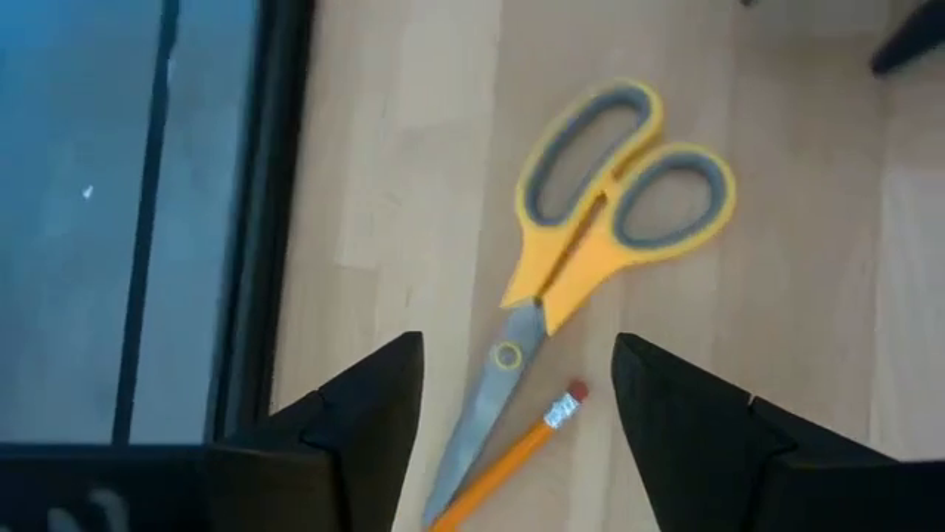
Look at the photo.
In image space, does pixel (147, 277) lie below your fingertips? No.
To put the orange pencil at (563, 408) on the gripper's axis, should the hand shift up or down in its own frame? Down.
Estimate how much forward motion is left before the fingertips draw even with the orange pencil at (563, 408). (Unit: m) 0.056 meters.
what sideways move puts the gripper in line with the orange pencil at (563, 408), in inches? Right 0.9 inches.
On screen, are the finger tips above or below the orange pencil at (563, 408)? Above.
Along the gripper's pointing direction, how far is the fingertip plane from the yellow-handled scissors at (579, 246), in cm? 7.9 centimeters.
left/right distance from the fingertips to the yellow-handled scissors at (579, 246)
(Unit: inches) Right 1.1 inches.
